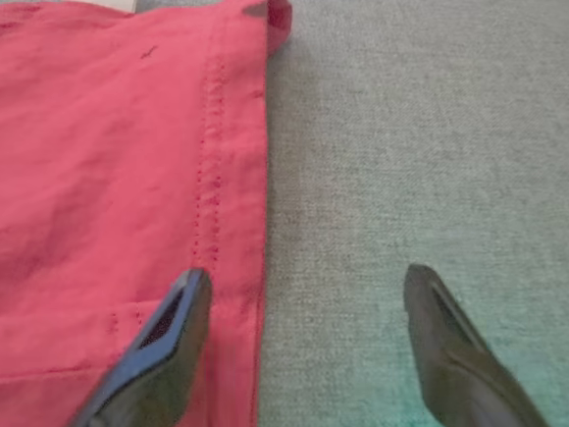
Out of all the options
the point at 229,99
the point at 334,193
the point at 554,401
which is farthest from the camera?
the point at 229,99

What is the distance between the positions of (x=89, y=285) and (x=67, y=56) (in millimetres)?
100

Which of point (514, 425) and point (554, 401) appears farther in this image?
point (554, 401)

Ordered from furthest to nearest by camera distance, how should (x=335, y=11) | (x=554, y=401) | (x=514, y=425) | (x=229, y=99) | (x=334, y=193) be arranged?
(x=335, y=11) → (x=229, y=99) → (x=334, y=193) → (x=554, y=401) → (x=514, y=425)

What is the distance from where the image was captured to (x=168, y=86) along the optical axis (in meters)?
0.16

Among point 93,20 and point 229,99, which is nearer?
point 229,99

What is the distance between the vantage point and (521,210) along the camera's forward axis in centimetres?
13.0

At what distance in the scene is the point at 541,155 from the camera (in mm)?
142

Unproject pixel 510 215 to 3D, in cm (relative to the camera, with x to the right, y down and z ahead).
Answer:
(6.1, 0.1, 12.9)

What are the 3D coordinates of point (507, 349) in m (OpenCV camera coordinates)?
(0.051, 0.031, 0.107)

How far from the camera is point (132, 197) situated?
5.44 inches

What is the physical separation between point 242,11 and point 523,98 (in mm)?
100

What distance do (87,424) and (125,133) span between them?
0.333 feet

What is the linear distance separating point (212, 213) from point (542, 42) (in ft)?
0.45

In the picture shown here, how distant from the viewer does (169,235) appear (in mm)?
129

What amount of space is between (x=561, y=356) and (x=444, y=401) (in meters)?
0.05

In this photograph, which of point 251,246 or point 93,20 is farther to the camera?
point 93,20

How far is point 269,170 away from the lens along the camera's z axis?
0.14 metres

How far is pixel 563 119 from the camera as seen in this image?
152mm

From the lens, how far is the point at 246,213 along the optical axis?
0.13 m

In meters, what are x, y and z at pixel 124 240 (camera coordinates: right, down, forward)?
(-0.043, 0.007, 0.130)

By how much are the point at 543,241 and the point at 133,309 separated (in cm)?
10.5

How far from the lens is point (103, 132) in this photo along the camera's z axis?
0.506 feet
